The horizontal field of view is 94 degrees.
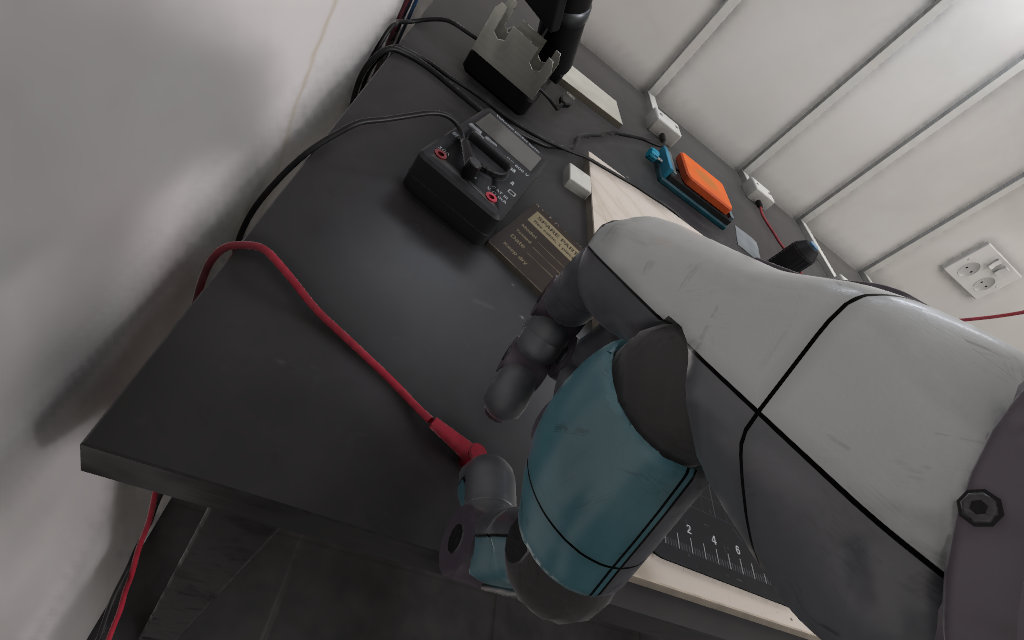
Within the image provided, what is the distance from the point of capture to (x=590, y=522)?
10.1 cm

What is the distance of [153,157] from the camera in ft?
0.444

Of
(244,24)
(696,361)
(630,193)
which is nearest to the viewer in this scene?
(696,361)

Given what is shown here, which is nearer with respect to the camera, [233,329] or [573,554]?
[573,554]

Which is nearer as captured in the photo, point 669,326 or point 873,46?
point 669,326

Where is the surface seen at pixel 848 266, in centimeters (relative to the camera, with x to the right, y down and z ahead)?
(72.3, -11.5, 102.8)

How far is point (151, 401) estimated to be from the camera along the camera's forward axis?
16.0 cm

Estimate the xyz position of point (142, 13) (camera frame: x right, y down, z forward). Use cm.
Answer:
(-7.7, -6.4, 9.9)

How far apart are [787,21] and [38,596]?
3.380 ft

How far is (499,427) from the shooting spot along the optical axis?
9.39 inches

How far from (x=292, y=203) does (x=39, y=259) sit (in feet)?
0.465

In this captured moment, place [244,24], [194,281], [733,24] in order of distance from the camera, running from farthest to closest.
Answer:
[733,24]
[194,281]
[244,24]

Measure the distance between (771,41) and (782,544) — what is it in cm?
90.9

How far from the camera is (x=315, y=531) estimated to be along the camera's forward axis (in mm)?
181

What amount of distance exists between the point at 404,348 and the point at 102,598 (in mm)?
626

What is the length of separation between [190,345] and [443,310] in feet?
0.388

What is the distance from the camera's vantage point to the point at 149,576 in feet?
2.281

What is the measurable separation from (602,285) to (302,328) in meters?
0.138

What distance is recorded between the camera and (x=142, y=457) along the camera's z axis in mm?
150

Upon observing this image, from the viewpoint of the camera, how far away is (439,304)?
0.861 feet

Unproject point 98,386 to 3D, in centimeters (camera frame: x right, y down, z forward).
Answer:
(-16.2, 2.6, 18.7)

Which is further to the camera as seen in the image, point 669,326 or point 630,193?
point 630,193

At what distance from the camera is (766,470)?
7.0 cm
